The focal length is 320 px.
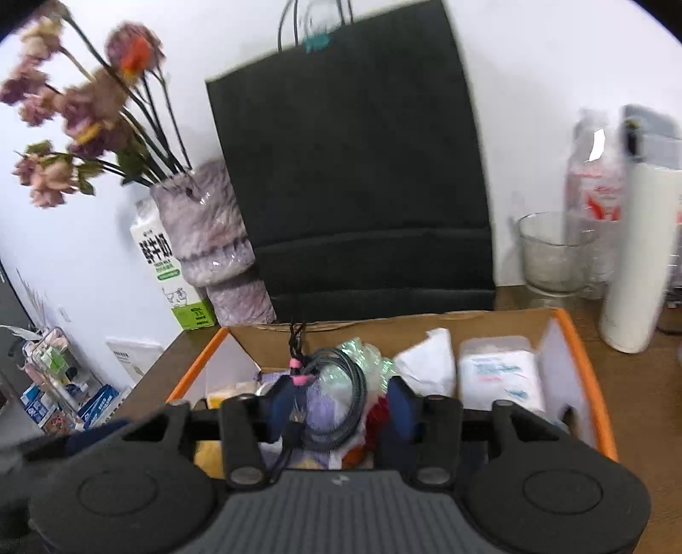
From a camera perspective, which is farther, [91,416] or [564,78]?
[91,416]

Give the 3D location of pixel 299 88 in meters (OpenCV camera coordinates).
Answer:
(-0.038, -0.193, 0.231)

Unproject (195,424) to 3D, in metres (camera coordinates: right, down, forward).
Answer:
(-0.043, 0.034, 0.081)

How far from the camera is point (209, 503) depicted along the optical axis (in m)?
0.04

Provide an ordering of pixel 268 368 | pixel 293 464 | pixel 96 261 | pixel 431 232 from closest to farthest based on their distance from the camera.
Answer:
pixel 293 464
pixel 431 232
pixel 268 368
pixel 96 261

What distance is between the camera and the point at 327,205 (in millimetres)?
287

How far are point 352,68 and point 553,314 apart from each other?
0.26 meters

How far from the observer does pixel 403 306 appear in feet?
1.05

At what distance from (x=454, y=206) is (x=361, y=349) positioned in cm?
14.3

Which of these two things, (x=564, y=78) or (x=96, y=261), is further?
(x=96, y=261)

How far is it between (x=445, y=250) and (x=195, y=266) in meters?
0.29

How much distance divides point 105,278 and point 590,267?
1.02 metres

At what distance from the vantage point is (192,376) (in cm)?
27.2

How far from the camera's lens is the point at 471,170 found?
21.9 cm

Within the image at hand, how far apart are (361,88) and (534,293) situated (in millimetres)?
249

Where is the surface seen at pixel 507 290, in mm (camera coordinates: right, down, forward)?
(211, -21, 367)

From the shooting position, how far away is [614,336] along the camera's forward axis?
230 mm

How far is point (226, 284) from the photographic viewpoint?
15.44 inches

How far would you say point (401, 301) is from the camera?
0.32m

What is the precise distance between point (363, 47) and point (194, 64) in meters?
0.28

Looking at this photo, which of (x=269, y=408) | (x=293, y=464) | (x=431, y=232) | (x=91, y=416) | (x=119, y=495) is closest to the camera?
(x=119, y=495)

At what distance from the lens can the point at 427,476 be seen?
0.06 meters
